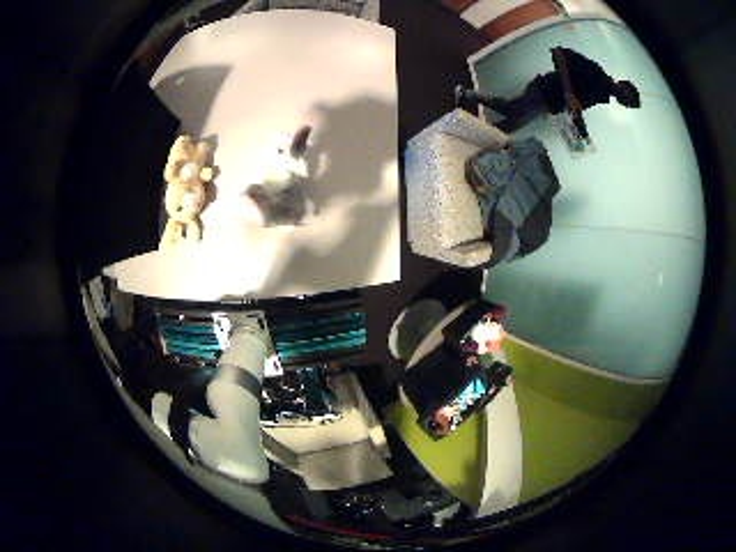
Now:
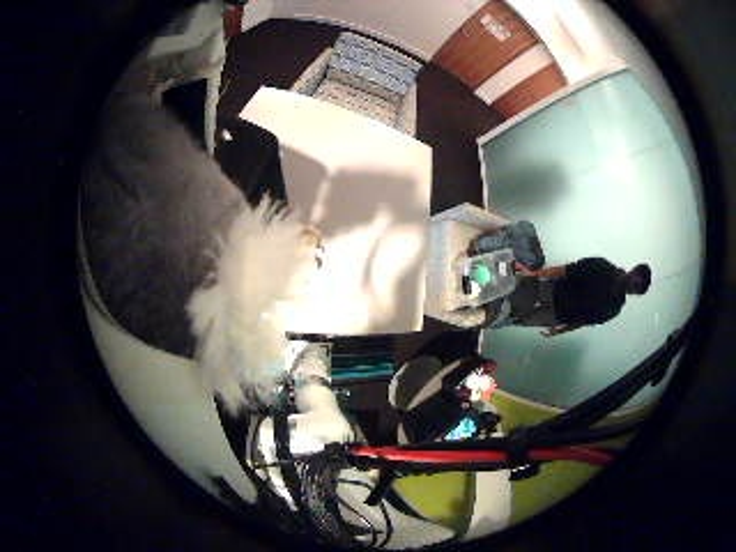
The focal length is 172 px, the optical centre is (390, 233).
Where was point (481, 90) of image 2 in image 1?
[468, 14]
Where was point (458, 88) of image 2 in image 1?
[441, 14]
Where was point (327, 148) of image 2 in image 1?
[237, 50]
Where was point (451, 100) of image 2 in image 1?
[432, 21]
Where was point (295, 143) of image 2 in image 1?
[201, 63]
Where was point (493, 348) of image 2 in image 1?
[501, 292]
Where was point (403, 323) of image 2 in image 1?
[366, 270]
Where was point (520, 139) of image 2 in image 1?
[517, 57]
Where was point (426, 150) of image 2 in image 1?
[388, 35]
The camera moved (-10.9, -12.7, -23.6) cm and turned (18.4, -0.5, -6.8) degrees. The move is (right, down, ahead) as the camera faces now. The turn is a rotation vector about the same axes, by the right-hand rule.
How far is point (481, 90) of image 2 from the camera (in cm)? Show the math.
Same point in image 1: (468, 14)
Lens distortion: too large to triangulate
Depth ≈ 318.0 cm
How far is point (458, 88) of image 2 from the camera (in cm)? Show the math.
Same point in image 1: (441, 14)
Lens distortion: too large to triangulate
Depth ≈ 295.6 cm
